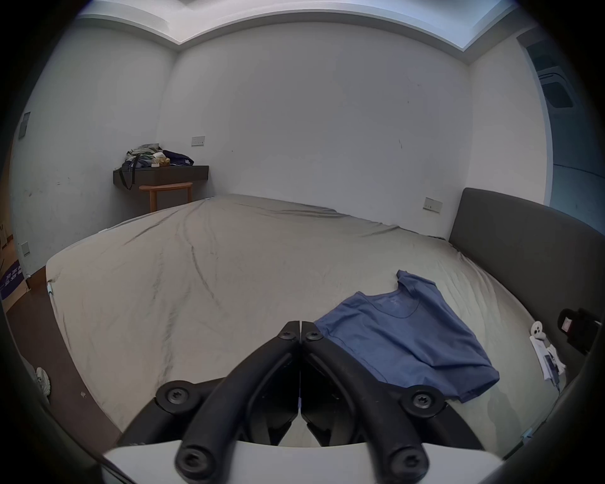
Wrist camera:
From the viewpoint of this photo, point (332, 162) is 128 cm away.
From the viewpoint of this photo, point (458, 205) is 114 cm away.
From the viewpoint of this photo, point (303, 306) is 37 cm away.
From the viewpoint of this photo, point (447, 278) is 60 cm away.
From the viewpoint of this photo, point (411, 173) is 117 cm away.
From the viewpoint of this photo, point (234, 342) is 25 cm away.
